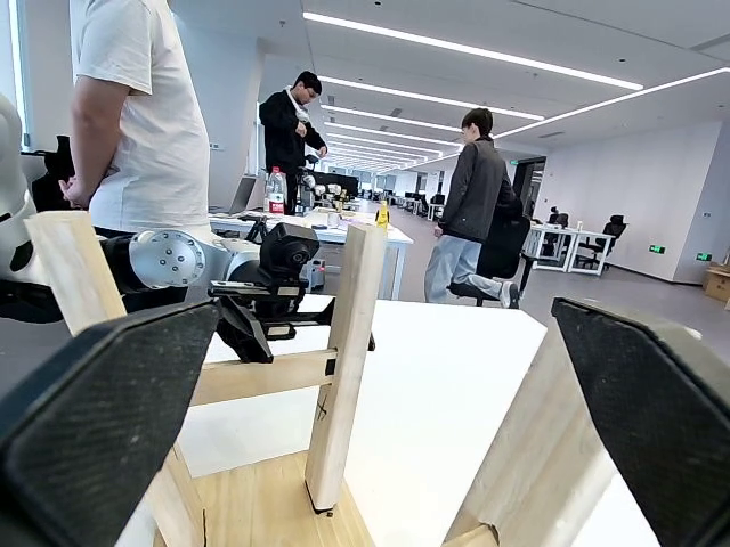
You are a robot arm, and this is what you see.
<question>What's the range from the camera to pixel (x=137, y=473)? Tell me briefly.</question>
<answer>Measured from the camera, pixel (x=137, y=473) is 2.5 inches away.</answer>
<question>How far apart, point to point, are pixel (x=374, y=491) and pixel (x=354, y=347)? Tell me briefly.</question>
<answer>Taking depth into account, pixel (x=374, y=491) and pixel (x=354, y=347) are 6.3 inches apart.</answer>
<question>What's the camera-distance offset of pixel (x=238, y=252) beyond pixel (x=354, y=347)? Tell me briefly.</question>
<answer>The front-to-back separation from pixel (x=354, y=347) back to pixel (x=238, y=252) is 3.5 inches.</answer>
<question>Can you see whether pixel (x=195, y=321) or pixel (x=374, y=491) is farther from the camera? Tell me briefly.</question>
<answer>When pixel (x=195, y=321) and pixel (x=374, y=491) are compared by camera distance, the farther is pixel (x=374, y=491).</answer>
